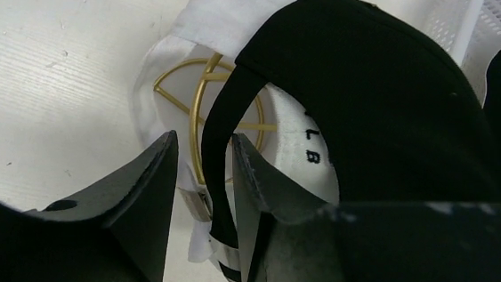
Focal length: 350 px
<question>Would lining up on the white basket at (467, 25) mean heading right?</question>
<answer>yes</answer>
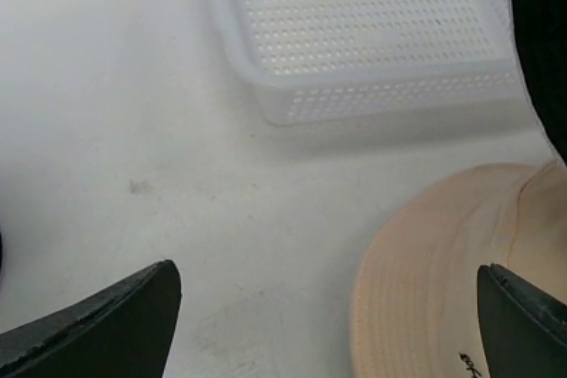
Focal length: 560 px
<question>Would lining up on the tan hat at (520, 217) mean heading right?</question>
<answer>yes</answer>
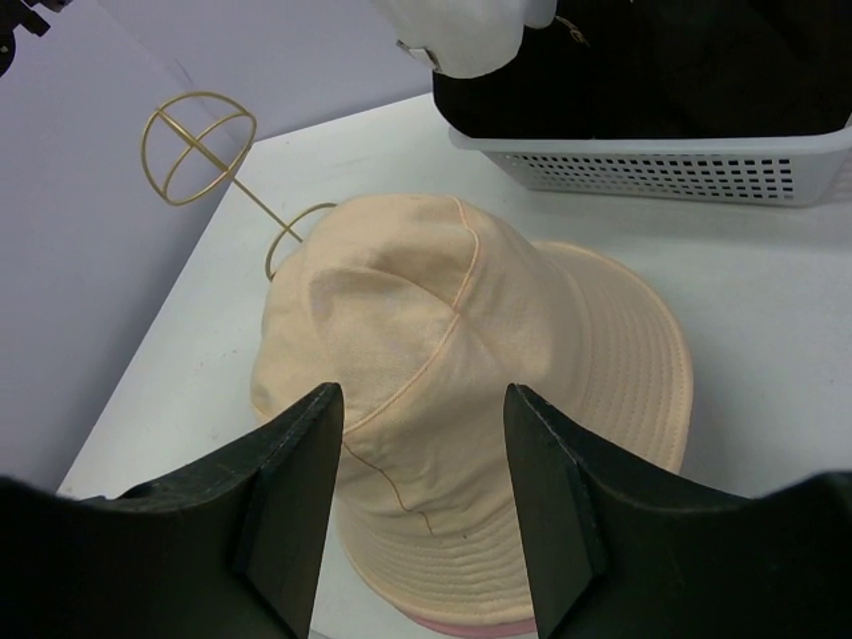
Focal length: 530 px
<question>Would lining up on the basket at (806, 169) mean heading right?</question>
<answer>yes</answer>
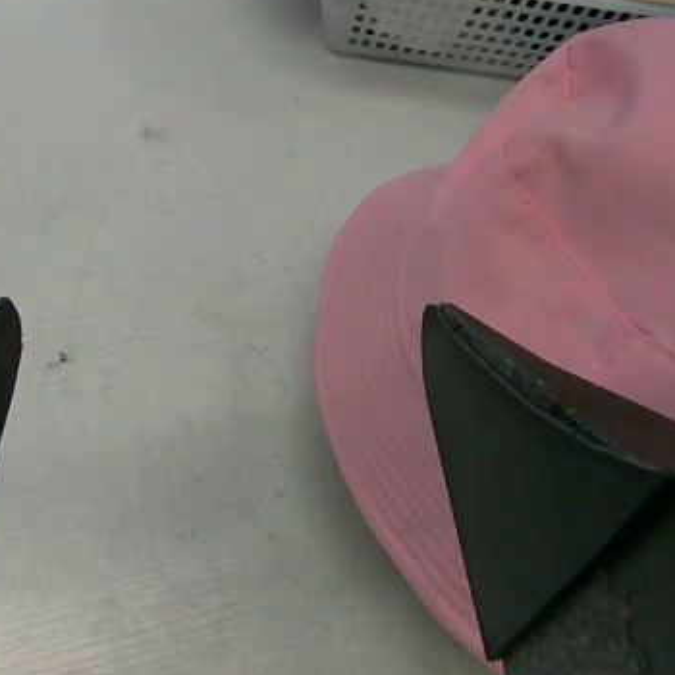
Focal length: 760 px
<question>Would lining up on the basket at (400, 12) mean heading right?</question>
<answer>yes</answer>
